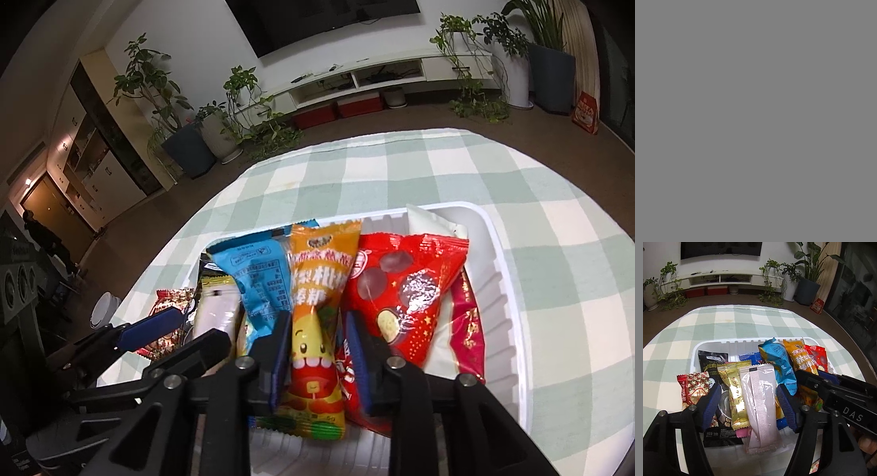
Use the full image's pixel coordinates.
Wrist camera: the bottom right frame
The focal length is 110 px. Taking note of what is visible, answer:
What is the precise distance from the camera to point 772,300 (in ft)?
5.625

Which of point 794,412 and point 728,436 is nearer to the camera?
point 794,412

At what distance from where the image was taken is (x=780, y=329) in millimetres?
321

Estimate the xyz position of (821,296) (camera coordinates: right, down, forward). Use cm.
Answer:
(146.9, -140.8, 198.5)

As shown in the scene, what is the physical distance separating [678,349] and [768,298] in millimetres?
1885

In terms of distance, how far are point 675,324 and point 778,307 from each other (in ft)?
5.535

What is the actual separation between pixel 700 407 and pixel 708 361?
11.5cm

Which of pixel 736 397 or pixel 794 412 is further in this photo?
pixel 736 397

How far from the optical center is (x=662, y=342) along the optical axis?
0.210 metres

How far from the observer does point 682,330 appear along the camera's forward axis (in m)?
0.248

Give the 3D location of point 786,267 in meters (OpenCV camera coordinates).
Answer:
(0.555, -1.726, 1.542)

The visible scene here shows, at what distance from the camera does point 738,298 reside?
65.15 inches

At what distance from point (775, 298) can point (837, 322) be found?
163.8 centimetres

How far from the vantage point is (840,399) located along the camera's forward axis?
106mm

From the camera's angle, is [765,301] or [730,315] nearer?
[730,315]

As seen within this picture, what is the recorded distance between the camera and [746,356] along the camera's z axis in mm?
219

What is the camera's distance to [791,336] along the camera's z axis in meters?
0.306
